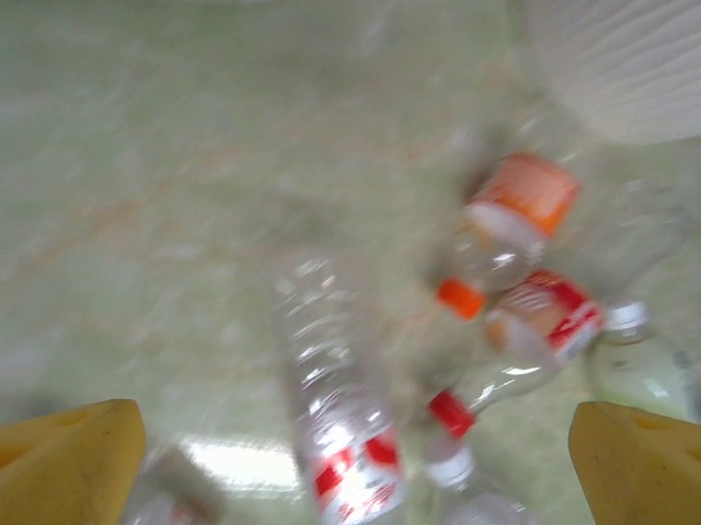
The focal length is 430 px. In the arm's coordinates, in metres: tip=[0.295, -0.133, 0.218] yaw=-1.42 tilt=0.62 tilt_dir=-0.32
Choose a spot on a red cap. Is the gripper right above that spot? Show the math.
Red cap: pixel (446, 407)
Where the gripper would land: (264, 314)
Error right in the picture ≈ 0.115 m
Error up in the picture ≈ -0.059 m
Picture right, in the arm's axes = (cos(yaw), sin(yaw)) = (cos(-1.42), sin(-1.42)) = (0.150, -0.989)
Picture up, in the arm's axes = (-sin(yaw), cos(yaw)) = (0.989, 0.150)
Move = error right · picture right + error up · picture up = 0.115 · (0.150, -0.989) + (-0.059) · (0.989, 0.150) = (-0.041, -0.123) m
Goal = tip + move = (0.295, -0.133) + (-0.041, -0.123) = (0.254, -0.256) m
Distance to move = √((-0.041)² + (-0.123)²) = 0.130 m
Lined up (within 0.02 m)? 0.130 ≥ 0.02, so no
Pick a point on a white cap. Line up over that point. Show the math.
White cap: pixel (449, 458)
Where the gripper would land: (264, 314)
Error right in the picture ≈ 0.116 m
Error up in the picture ≈ -0.091 m
Picture right, in the arm's axes = (cos(yaw), sin(yaw)) = (cos(-1.42), sin(-1.42)) = (0.150, -0.989)
Picture up, in the arm's axes = (-sin(yaw), cos(yaw)) = (0.989, 0.150)
Move = error right · picture right + error up · picture up = 0.116 · (0.150, -0.989) + (-0.091) · (0.989, 0.150) = (-0.073, -0.128) m
Goal = tip + move = (0.295, -0.133) + (-0.073, -0.128) = (0.222, -0.261) m
Distance to move = √((-0.073)² + (-0.128)²) = 0.147 m
Lined up before moving (within 0.02 m)? 0.147 ≥ 0.02, so no
